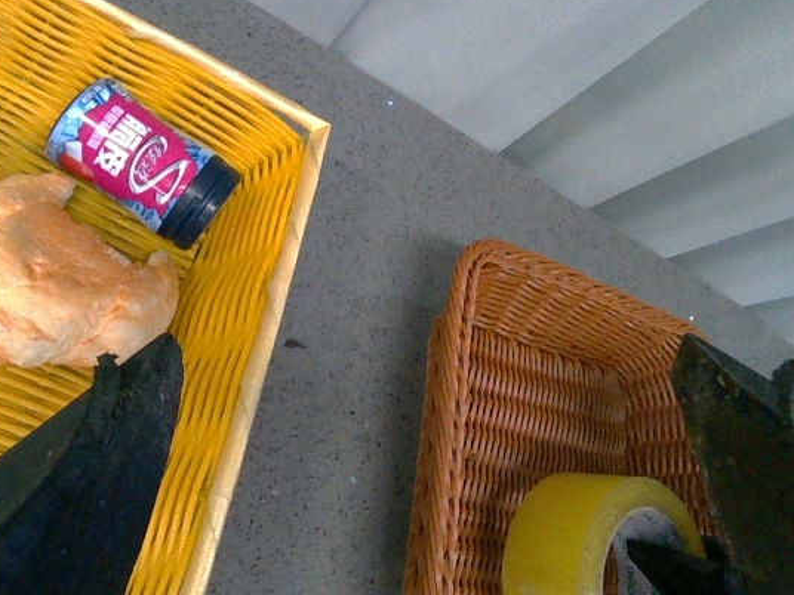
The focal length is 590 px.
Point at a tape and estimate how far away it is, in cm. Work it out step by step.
Location: (574, 517)
Edge pixels: (508, 534), (698, 534)
Apparent span = 698 − 508 = 190 px
Physical span ≈ 10.8 cm
Distance = focal length × physical span / apparent span = 590 × 10.8 / 190 = 33.5 cm
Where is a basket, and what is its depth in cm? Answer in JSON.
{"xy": [24, 36], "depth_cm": 27.8}
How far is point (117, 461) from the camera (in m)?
0.077
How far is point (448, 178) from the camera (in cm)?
46.3
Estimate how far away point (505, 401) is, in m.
0.397
